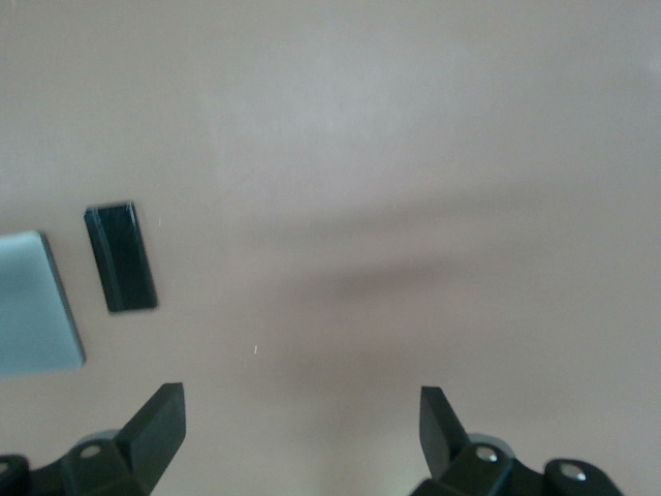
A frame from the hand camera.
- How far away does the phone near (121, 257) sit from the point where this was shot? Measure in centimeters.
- About 56.7 cm from the camera.
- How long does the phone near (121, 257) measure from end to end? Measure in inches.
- Estimated 6.1 in.
